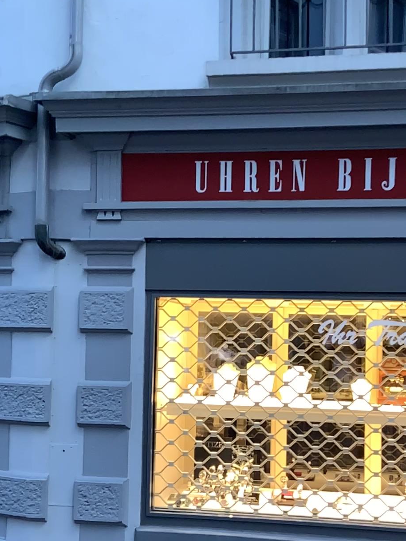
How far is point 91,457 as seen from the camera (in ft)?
13.3

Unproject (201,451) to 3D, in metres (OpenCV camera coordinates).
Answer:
(-0.01, 1.06, 4.09)

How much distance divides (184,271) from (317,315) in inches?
31.3

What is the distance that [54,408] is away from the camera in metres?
4.14

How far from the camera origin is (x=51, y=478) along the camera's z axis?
13.5 feet

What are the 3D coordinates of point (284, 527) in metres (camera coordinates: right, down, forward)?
(0.45, 1.42, 3.81)

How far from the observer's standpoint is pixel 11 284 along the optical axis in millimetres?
4288

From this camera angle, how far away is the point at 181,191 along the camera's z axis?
4.05 meters

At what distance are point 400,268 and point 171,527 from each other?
6.29 feet

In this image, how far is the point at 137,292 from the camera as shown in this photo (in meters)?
4.07

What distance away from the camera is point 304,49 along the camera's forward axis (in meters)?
4.12

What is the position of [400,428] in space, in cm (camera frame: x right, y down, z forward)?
(110, 88, 384)

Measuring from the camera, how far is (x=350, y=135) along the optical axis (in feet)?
12.5

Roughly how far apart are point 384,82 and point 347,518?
7.71 feet

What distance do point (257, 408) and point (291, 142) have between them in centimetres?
150

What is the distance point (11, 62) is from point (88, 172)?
0.90m

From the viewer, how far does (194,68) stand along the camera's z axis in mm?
4102

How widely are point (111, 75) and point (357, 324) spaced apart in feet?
6.59
